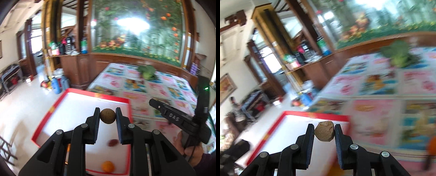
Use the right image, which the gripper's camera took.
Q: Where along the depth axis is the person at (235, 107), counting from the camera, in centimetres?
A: Maybe 235.1 centimetres.
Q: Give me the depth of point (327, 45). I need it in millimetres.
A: Its depth is about 1415 millimetres.
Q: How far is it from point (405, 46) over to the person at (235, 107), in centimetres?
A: Around 396.4 centimetres.
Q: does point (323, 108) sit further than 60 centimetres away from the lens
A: no
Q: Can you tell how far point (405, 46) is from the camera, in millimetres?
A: 285 millimetres.
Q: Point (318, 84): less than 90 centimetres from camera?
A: no
